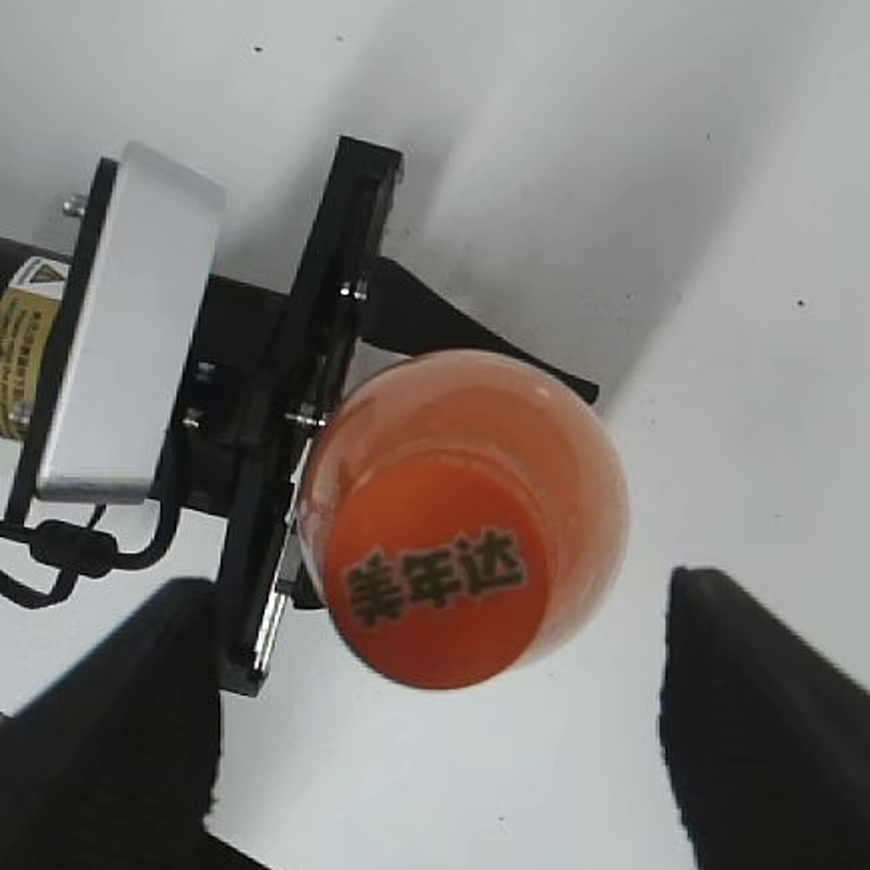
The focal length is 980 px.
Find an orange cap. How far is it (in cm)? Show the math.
Position in the image: (438, 572)
Endpoints: (408, 457), (465, 685)
Size in pixels = √((465 - 408)² + (685 - 457)²) = 235 px
Real size ≈ 2.8 cm
Distance = focal length × real size / size in pixels = 980 × 2.8 / 235 = 11.7 cm
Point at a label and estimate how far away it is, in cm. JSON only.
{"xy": [15, 345], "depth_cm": 25.6}
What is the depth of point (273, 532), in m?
0.276
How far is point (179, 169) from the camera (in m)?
0.201
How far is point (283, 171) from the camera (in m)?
0.356
